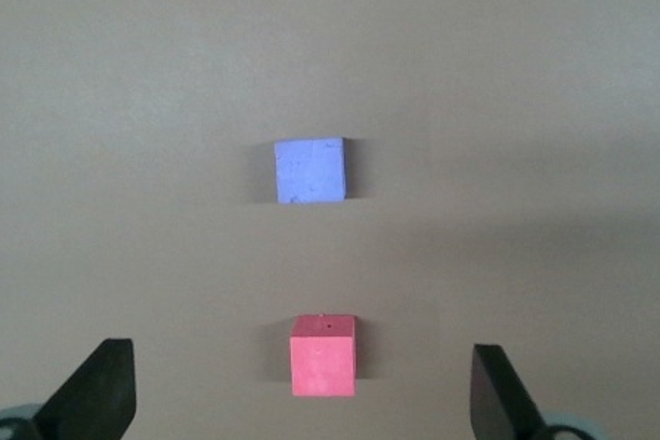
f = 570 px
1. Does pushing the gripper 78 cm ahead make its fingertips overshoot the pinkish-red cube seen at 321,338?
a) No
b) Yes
b)
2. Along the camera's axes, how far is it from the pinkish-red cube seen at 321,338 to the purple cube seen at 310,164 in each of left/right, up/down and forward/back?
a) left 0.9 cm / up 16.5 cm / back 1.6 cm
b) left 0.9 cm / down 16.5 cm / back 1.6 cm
a)
